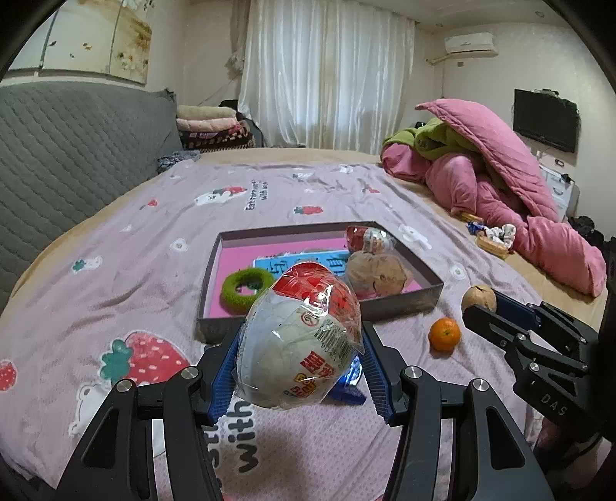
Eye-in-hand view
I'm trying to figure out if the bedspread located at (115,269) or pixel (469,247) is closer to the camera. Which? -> The bedspread located at (115,269)
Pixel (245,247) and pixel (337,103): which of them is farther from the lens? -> Pixel (337,103)
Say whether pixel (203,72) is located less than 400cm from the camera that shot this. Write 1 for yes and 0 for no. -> 1
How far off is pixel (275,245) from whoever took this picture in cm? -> 42.4cm
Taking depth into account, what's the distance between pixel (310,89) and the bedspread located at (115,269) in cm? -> 285.0cm
